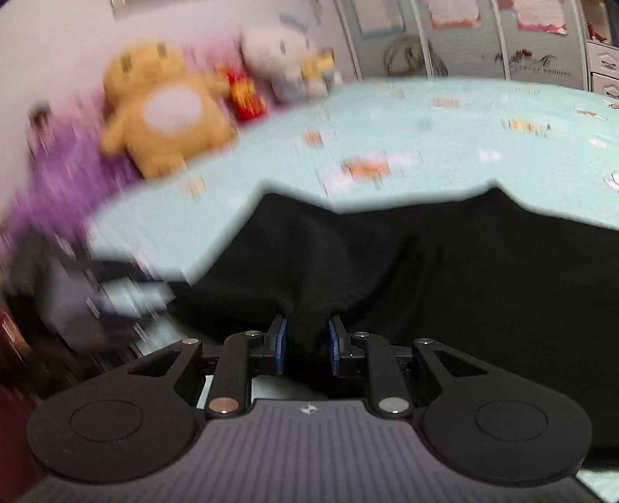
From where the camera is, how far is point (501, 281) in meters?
0.23

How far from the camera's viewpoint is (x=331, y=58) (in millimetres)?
1362

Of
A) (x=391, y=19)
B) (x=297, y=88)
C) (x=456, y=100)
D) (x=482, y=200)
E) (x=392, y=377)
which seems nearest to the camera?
(x=392, y=377)

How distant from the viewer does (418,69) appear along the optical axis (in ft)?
6.77

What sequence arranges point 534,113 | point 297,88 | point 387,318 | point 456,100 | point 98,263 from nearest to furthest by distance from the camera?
point 387,318 < point 98,263 < point 534,113 < point 456,100 < point 297,88

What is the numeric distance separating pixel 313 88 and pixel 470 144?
3.729ft

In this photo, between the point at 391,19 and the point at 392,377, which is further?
the point at 391,19

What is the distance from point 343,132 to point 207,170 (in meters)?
0.45

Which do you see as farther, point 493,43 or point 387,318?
point 493,43

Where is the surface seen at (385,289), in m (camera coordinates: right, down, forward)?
(0.056, 0.027, 0.213)

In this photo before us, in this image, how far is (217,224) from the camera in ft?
1.72

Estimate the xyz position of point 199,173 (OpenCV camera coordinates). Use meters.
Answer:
(-0.367, -0.266, 0.868)

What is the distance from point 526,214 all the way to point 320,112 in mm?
1035

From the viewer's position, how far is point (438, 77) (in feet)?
6.61

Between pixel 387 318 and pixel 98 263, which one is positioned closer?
pixel 387 318

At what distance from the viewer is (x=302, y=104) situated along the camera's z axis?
1.40 metres

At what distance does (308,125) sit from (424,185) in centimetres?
66.5

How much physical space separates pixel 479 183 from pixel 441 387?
43.5 centimetres

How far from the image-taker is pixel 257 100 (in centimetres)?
133.6

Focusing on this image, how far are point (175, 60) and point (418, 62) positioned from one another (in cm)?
207.6

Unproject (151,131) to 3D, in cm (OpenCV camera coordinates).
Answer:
(-60.9, -46.8, 90.1)

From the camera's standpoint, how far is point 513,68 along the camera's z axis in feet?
4.94

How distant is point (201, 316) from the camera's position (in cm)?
21.4
